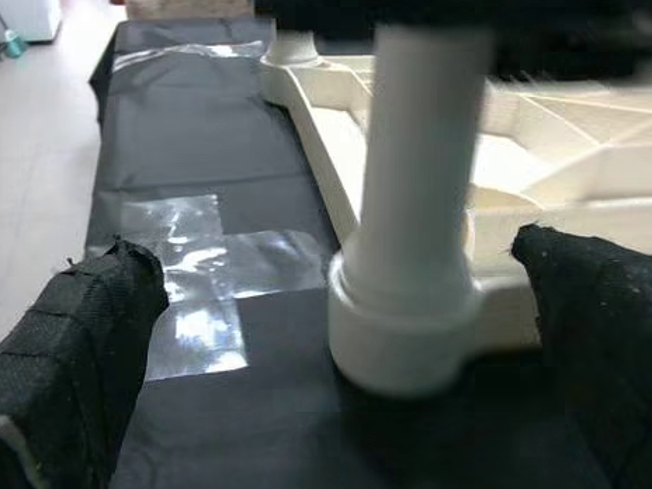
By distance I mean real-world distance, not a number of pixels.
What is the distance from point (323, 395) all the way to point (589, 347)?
142mm

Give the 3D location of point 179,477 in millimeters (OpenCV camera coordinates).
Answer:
(-47, 74, 182)

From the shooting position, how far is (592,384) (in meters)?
0.08

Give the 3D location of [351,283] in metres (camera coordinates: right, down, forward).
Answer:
(0.009, 0.013, 0.201)

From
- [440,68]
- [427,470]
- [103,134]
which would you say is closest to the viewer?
[440,68]

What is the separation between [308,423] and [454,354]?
57 mm

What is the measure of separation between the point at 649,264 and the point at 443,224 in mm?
102

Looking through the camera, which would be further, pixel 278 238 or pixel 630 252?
pixel 278 238

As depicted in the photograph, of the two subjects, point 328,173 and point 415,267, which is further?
point 328,173

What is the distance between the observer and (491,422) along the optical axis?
0.676 ft

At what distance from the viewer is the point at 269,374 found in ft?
0.73

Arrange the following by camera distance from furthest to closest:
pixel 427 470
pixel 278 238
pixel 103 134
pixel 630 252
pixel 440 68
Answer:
1. pixel 103 134
2. pixel 278 238
3. pixel 427 470
4. pixel 440 68
5. pixel 630 252

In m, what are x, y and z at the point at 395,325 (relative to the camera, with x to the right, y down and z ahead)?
(0.023, 0.027, 0.194)

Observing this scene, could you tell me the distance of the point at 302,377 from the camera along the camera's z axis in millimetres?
221

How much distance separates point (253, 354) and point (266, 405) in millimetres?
27

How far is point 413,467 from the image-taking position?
0.621 feet

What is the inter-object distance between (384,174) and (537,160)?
210 millimetres

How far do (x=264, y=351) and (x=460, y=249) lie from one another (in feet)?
0.30

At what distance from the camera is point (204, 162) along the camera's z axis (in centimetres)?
38.8

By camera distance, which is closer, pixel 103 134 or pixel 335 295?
pixel 335 295

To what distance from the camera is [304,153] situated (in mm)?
404

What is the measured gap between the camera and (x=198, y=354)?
0.23 metres

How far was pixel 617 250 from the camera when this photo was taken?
0.281ft
